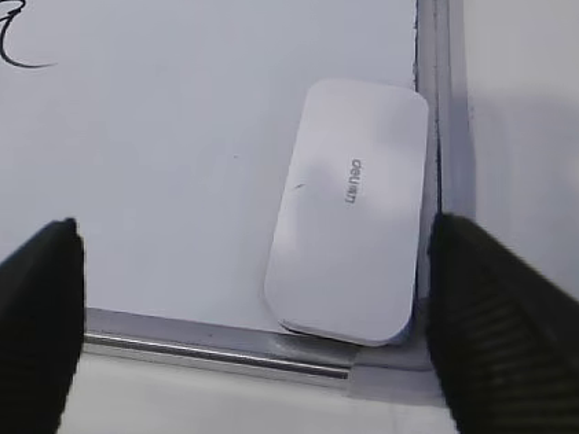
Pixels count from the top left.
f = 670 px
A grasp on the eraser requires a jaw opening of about 6.2 centimetres.
